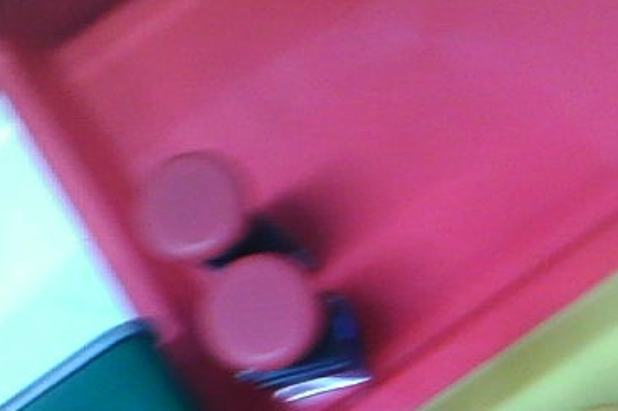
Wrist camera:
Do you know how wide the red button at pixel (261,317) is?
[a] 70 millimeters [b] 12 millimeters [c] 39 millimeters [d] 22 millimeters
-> [c] 39 millimeters
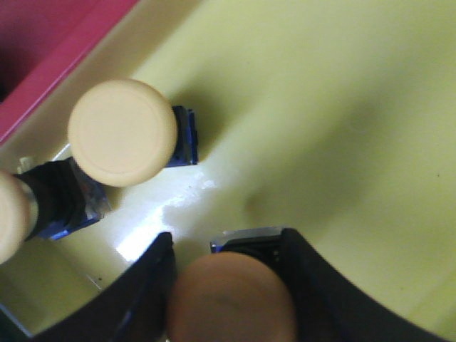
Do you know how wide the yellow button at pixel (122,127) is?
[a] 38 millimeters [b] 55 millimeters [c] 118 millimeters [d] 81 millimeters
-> [a] 38 millimeters
